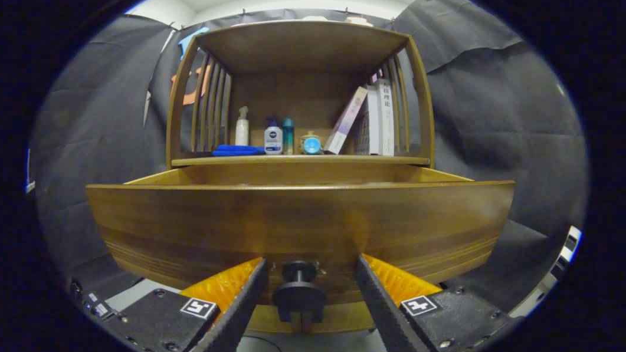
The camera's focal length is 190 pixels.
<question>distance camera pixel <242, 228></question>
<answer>The depth is 13 centimeters.</answer>
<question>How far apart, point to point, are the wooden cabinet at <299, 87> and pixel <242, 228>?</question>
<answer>It's about 64 centimeters.</answer>
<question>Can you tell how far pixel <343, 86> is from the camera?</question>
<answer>It's about 63 centimeters away.</answer>
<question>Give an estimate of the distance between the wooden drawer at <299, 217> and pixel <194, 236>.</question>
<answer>It's about 9 centimeters.</answer>
